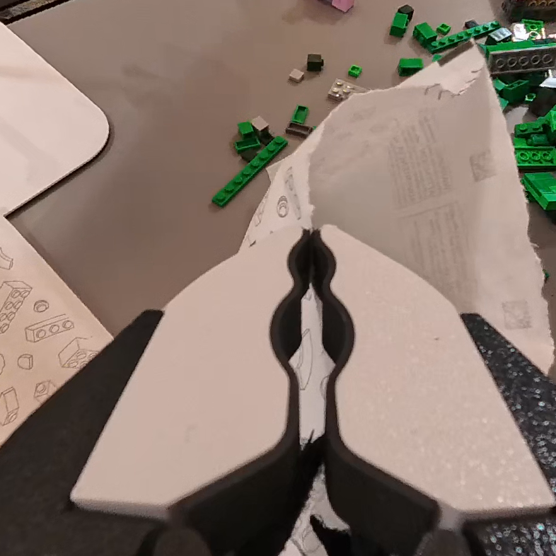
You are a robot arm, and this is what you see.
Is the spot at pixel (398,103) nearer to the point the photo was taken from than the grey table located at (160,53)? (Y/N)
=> Y.
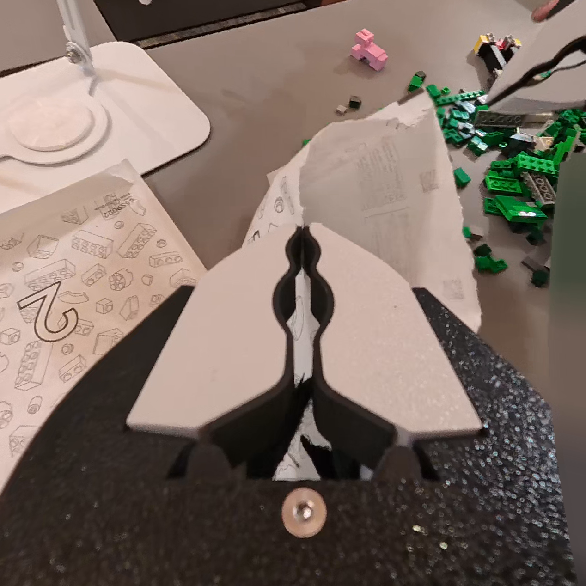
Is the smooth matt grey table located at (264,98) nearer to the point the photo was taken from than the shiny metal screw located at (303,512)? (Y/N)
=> N.
